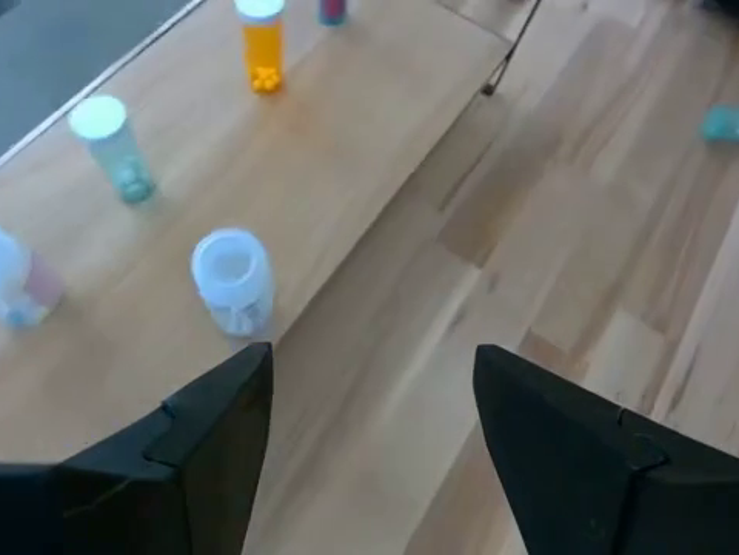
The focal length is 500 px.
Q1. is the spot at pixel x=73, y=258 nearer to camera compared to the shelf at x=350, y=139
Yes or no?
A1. yes

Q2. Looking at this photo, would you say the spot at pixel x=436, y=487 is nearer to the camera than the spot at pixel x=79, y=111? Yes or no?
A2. no

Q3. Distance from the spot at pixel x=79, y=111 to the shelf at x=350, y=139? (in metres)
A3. 0.151

